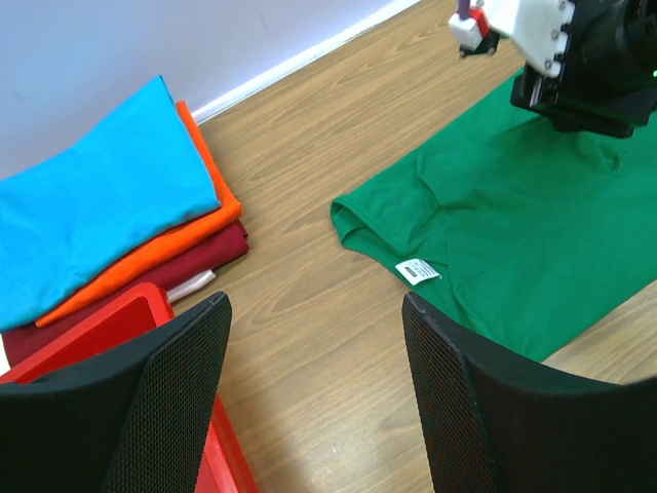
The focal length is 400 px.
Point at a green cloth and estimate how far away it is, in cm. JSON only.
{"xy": [532, 218], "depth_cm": 37.2}
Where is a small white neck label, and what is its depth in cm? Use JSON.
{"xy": [414, 269], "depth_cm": 36.8}
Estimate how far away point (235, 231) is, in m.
0.422
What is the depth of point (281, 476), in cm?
33.1
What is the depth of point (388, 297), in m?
0.378
